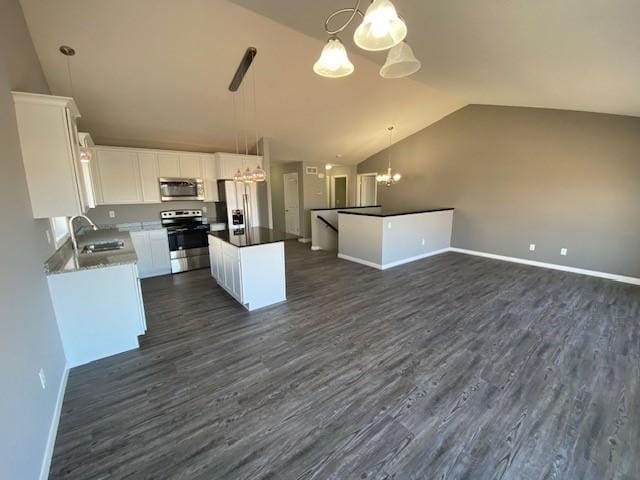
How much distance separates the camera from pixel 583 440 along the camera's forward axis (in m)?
1.70

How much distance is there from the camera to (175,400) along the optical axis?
205cm

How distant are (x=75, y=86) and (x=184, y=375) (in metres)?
3.90

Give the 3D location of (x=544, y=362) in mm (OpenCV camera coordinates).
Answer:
(2065, 1127, 2434)

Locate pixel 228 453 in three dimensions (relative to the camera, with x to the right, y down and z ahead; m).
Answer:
(-0.56, 1.32, 1.63)

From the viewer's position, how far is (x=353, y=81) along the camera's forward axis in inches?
177

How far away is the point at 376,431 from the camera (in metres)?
1.77

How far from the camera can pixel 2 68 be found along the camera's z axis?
6.01 ft

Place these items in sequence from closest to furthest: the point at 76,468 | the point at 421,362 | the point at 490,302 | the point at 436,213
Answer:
1. the point at 76,468
2. the point at 421,362
3. the point at 490,302
4. the point at 436,213

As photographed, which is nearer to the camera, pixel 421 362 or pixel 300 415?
pixel 300 415

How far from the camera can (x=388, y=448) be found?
5.41ft

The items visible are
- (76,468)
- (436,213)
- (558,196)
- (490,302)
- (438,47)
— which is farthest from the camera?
(436,213)

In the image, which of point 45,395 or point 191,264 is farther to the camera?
point 191,264

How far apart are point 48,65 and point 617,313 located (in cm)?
748

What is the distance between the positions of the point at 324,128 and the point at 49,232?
500 centimetres

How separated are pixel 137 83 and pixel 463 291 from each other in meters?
5.54

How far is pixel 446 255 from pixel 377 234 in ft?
7.20

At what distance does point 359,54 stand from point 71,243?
4.53 m

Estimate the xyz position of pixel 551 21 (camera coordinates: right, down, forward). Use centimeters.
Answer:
(179, -169, 205)

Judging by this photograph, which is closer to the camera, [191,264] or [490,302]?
[490,302]

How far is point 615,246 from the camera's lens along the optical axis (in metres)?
4.50

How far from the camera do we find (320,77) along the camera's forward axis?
4.22 m

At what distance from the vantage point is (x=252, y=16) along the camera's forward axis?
2.98m
